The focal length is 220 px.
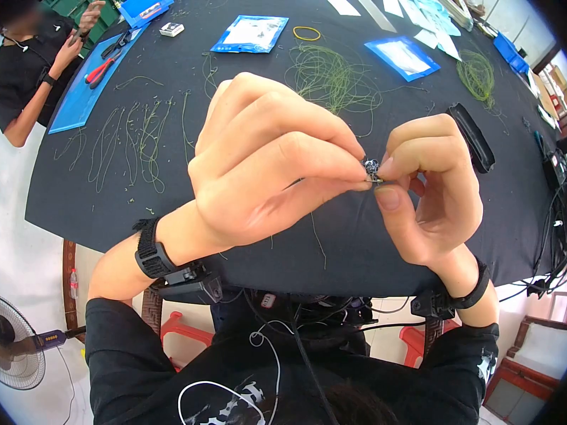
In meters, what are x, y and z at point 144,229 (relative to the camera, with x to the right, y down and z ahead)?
(-0.126, 0.015, 0.168)

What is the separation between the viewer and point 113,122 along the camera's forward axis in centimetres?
25.8

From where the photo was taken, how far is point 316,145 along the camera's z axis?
0.07m

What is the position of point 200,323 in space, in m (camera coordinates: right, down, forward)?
(-0.389, 0.534, 0.883)

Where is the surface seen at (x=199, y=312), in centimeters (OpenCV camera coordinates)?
(-43.2, 52.3, 98.2)

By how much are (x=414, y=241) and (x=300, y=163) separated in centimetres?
8.0

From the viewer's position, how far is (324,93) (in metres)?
0.25

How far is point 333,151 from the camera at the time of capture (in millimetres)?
78

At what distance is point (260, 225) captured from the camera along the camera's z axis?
0.371 feet

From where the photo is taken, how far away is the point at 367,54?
260mm

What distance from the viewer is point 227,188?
0.08 metres

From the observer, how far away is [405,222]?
98 millimetres

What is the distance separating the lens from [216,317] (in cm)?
47.5
